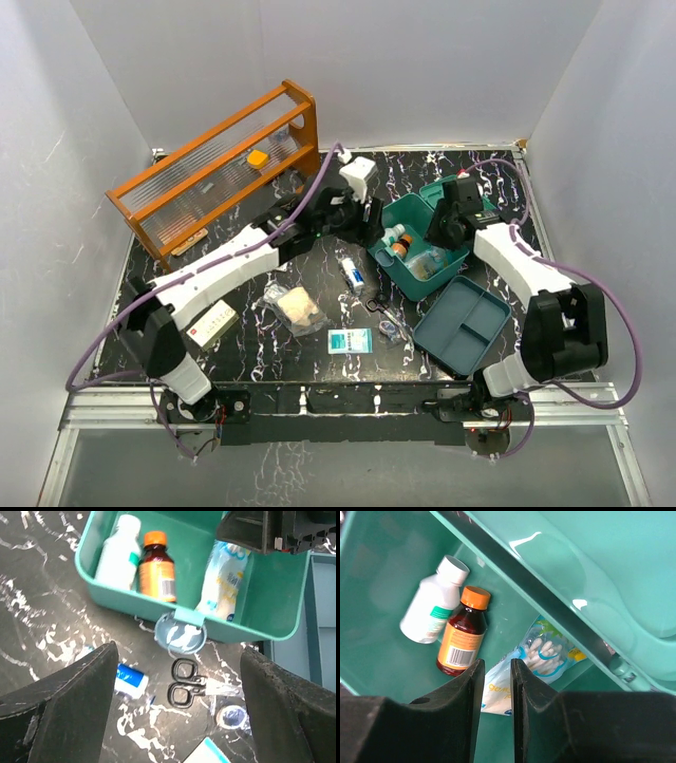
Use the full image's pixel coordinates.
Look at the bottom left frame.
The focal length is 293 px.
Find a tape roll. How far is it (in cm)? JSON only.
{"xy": [231, 716], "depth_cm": 36.5}
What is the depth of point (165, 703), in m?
0.364
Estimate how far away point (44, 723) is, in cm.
7.2
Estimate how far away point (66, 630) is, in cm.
34.7
